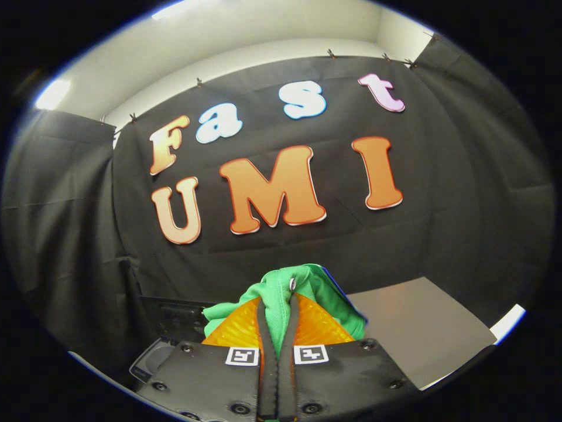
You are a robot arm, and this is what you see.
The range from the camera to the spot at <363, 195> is 657 millimeters.
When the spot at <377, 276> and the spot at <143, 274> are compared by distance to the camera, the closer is the spot at <377, 276>.
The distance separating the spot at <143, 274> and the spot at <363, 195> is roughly 1129 millimeters.
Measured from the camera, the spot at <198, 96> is 767 millimeters away.
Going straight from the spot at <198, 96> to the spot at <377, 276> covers 1331 millimeters.
